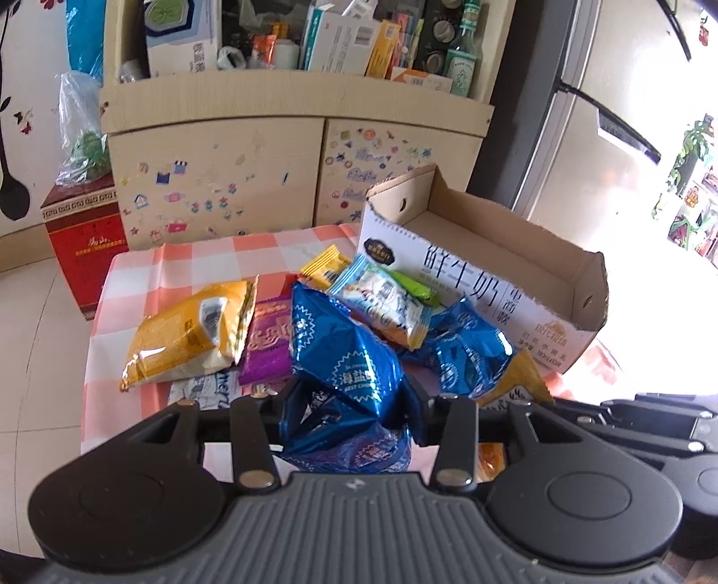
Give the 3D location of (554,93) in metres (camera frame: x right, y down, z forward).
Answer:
(0.323, -0.337, 0.391)

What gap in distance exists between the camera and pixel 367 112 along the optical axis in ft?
1.230

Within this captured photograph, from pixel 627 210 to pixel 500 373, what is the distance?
71.9cm

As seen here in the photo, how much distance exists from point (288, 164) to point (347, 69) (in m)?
0.143

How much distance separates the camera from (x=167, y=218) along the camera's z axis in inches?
14.45

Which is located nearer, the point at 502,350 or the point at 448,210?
the point at 502,350

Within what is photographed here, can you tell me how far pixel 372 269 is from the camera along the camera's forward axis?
296 millimetres

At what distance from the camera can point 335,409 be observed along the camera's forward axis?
0.360 ft

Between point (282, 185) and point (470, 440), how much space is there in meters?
0.397

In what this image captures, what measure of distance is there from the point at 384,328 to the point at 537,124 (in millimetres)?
458

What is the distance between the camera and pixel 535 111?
432 millimetres

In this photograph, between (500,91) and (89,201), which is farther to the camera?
(500,91)

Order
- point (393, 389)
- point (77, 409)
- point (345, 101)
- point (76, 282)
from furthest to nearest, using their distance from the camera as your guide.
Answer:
point (76, 282) > point (77, 409) > point (345, 101) > point (393, 389)

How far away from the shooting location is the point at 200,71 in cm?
27.9

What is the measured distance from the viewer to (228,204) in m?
0.391

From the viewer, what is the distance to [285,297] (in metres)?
0.279

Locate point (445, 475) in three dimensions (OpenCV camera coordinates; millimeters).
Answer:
(19, 36, 61)

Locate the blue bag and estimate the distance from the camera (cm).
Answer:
(346, 355), 11.7 cm
